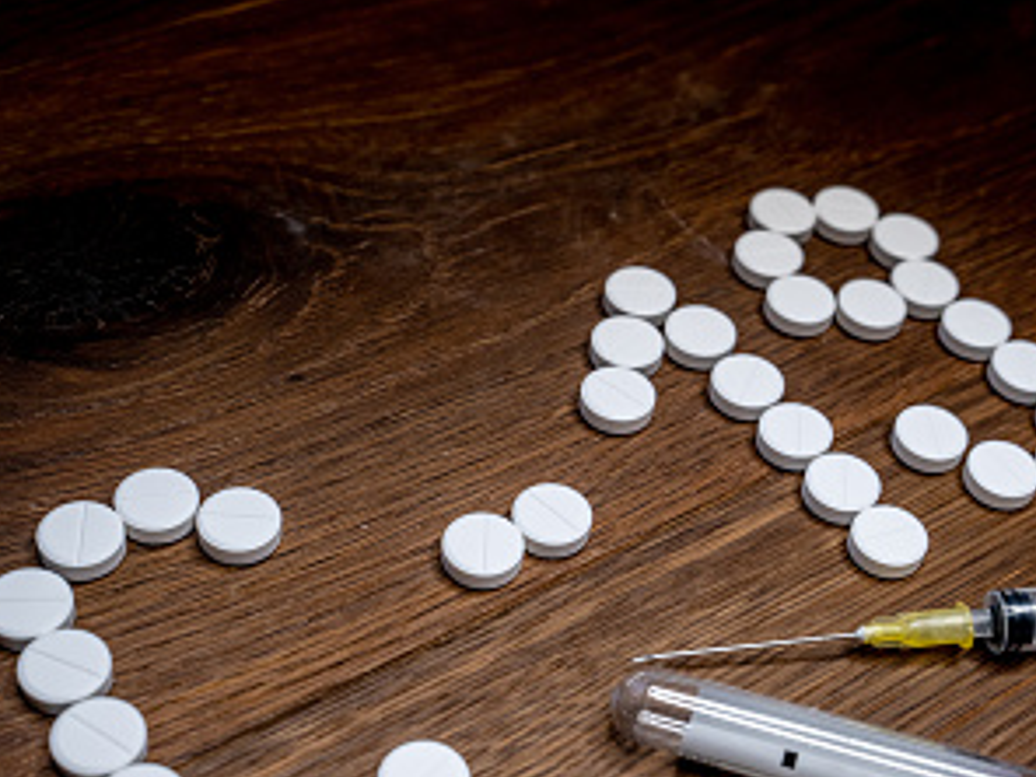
Q: Along its longest axis, how long is the syringe needle?
A: about 3 cm
